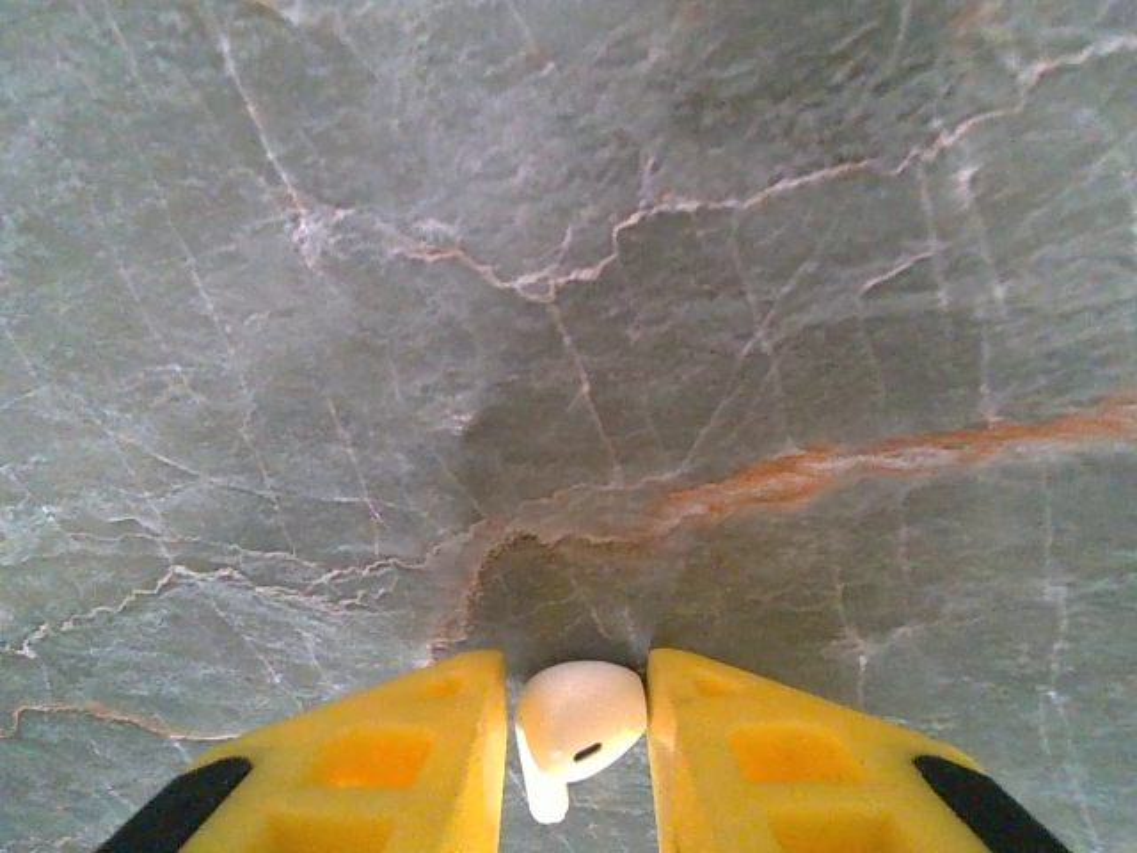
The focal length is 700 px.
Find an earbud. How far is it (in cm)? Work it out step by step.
Location: (581, 709)
Edges: (524, 689), (606, 766)
Span in pixels = sqrt((606 - 524)**2 + (766 - 689)**2) = 112 px
Physical span ~ 1.5 cm
Distance = focal length * physical span / span in pixels = 700 * 1.5 / 112 = 9.4 cm
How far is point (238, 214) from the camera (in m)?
0.076
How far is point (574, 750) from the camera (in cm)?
8.9
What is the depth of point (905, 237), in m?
0.061
